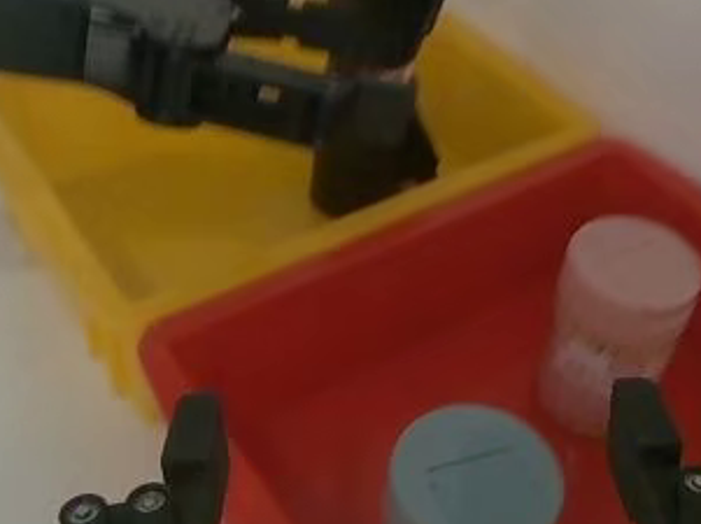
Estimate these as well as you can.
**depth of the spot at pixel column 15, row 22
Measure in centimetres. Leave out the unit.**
24.5

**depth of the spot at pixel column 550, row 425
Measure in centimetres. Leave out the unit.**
37.3

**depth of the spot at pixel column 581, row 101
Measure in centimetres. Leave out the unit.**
43.8

